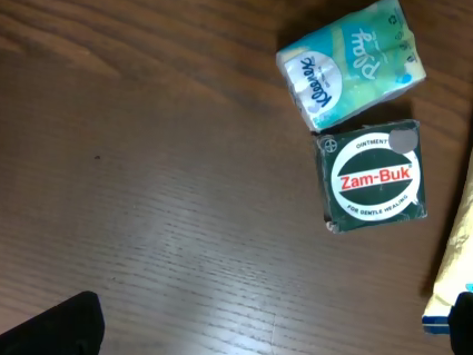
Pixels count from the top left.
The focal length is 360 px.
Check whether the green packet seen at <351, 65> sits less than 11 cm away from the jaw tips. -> No.
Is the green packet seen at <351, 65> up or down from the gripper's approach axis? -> Up.
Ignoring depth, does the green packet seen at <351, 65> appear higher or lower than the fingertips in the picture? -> Higher.
